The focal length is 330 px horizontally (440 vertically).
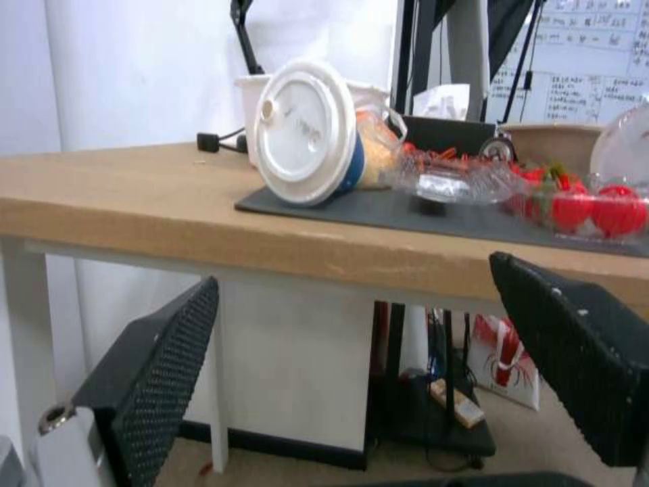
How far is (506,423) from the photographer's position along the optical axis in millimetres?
1211

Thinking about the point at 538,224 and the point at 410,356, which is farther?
the point at 410,356

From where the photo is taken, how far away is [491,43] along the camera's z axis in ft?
3.921

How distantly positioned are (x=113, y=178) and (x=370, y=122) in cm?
26.4

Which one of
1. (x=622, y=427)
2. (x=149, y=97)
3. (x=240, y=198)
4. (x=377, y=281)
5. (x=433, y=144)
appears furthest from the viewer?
(x=149, y=97)

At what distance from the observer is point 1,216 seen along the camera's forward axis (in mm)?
228

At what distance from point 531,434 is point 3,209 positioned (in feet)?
4.766

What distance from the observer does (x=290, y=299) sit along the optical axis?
91.6 cm

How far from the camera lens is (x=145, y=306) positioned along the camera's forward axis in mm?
978

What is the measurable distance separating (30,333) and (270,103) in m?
0.342

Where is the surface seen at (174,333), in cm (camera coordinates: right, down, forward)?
(-3.9, 1.6, 8.5)

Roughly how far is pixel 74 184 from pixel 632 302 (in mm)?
409

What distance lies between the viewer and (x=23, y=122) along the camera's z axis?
0.774m

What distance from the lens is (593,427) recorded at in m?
0.073

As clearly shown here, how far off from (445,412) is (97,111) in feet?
4.105

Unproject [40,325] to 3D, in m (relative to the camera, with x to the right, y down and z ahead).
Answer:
(-0.324, 0.064, 0.371)

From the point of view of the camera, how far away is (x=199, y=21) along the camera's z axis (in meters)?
0.796

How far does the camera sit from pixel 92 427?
0.062m

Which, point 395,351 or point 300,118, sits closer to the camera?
point 300,118

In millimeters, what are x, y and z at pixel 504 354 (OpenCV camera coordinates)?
(703, 305, 1282)

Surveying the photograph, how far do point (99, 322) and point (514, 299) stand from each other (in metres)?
1.188

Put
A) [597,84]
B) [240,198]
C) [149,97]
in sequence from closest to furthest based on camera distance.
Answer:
[240,198] < [149,97] < [597,84]

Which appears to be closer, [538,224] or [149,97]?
[538,224]
